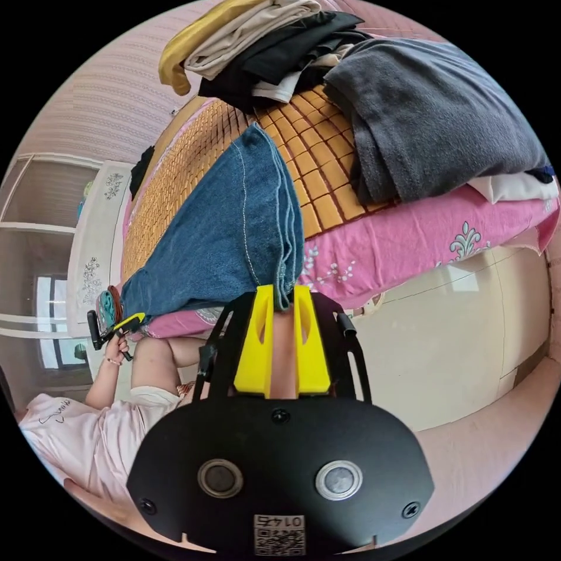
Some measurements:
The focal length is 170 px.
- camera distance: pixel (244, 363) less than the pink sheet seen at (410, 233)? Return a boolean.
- True
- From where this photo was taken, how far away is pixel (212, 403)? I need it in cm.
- Approximately 4.5 cm.
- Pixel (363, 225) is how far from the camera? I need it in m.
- 0.140 m or so.
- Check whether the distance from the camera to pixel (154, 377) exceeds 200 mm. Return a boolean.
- True
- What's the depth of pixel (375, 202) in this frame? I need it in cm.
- Approximately 12.3 cm.
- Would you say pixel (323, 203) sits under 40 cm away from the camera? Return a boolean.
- True
